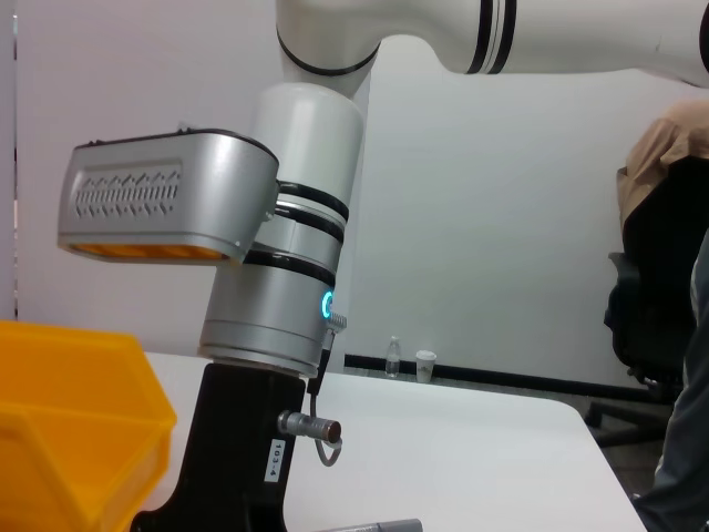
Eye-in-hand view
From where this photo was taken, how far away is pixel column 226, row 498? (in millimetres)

It's 310 mm away.

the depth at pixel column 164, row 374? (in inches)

Roughly 28.9 in from the viewpoint.

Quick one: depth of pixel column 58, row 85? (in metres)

I'd say 0.771 m.

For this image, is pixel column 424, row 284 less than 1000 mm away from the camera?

No.

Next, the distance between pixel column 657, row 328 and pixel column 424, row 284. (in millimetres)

Estimated: 918 mm.

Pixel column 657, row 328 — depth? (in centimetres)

It's roughly 216.4 cm from the lens.

